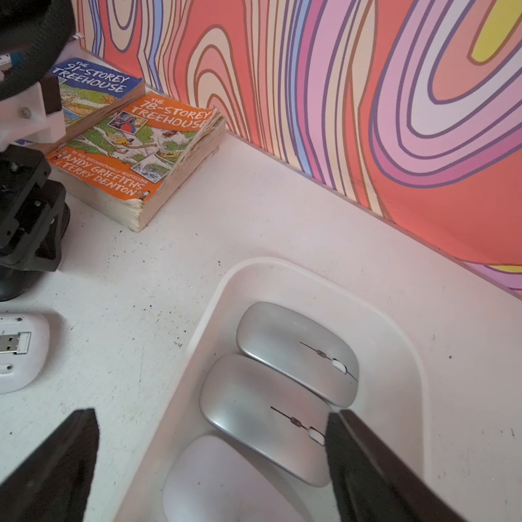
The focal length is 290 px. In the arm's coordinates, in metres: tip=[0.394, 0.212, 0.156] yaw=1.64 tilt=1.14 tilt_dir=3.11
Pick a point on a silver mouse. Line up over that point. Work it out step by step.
Silver mouse: at (280, 338)
Going straight down, the gripper lands at: (178, 467)
Gap right in the image ≈ 0.083 m
Gap up in the image ≈ 0.094 m
Image right, in the arm's axes = (cos(yaw), sin(yaw)) = (cos(1.64), sin(1.64)) = (-0.069, 0.998)
Image up, in the arm's axes = (-sin(yaw), cos(yaw)) = (-0.998, -0.069)
Move = gap right × image right + gap up × image up = 0.083 × (-0.069, 0.998) + 0.094 × (-0.998, -0.069) = (-0.100, 0.076) m
New position = tip + move = (0.394, 0.212) + (-0.100, 0.076) = (0.294, 0.288) m
Distance to move = √((-0.100)² + 0.076²) = 0.126 m
Already lined up (within 0.02 m)? 0.126 ≥ 0.02, so no
